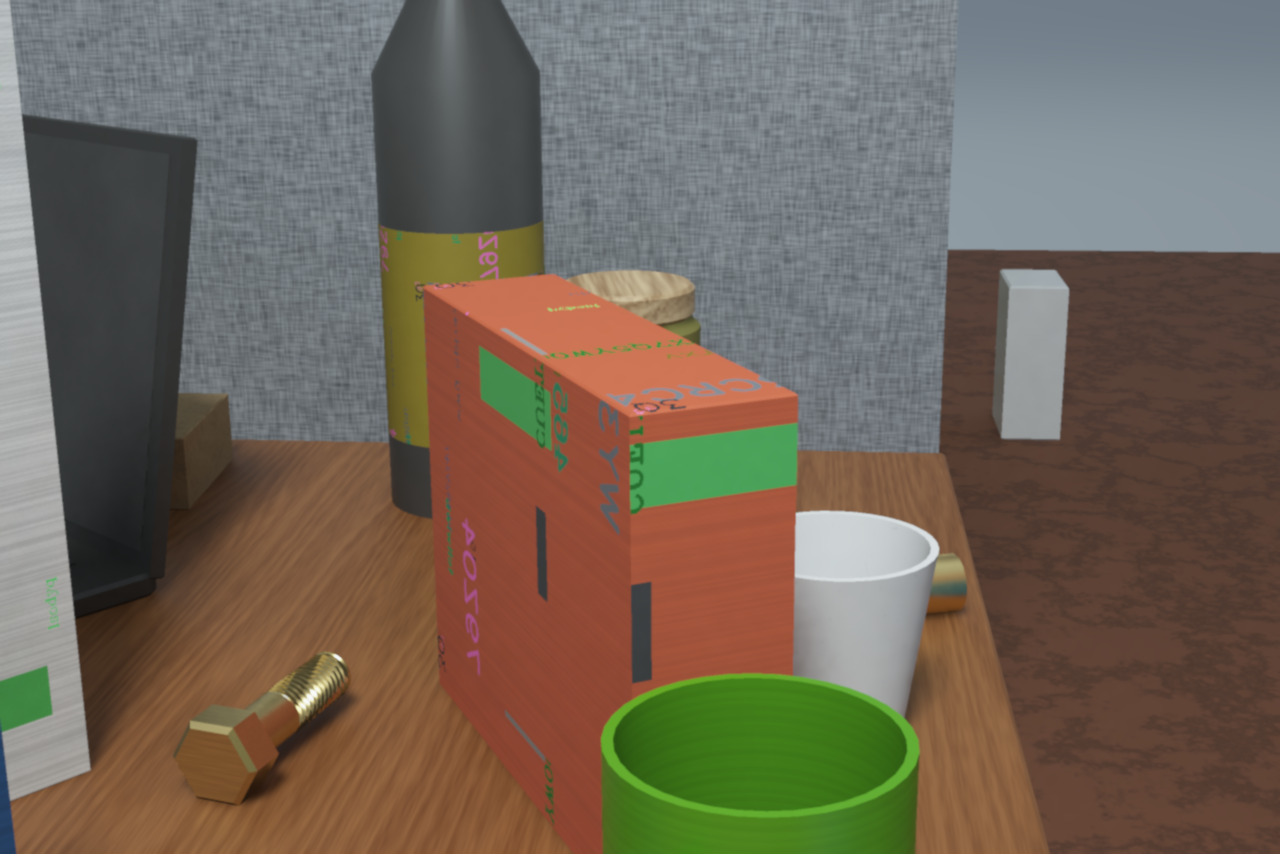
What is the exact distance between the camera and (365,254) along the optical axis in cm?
121.0

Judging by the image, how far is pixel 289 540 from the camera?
0.906 m

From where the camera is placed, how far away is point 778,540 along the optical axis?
0.537 meters

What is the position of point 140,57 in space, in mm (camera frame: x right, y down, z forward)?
(-340, -251, 1185)

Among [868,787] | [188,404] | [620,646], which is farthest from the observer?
[188,404]

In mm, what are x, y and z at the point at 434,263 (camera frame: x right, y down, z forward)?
(-106, -84, 895)

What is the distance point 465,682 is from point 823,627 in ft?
0.496

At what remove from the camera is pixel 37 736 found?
640mm

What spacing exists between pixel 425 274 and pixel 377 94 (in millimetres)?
95

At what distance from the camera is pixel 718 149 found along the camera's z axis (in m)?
1.168

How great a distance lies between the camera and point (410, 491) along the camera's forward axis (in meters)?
0.940

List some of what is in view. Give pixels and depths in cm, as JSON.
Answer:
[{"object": "bolt", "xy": [251, 735], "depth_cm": 63.1}]

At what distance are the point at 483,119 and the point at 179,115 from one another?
40.0 centimetres

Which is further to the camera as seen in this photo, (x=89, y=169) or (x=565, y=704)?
(x=89, y=169)

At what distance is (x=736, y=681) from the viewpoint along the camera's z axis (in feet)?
1.566

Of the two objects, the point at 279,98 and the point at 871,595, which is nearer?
the point at 871,595

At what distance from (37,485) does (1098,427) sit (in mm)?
2944

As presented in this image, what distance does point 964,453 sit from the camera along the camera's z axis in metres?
3.197
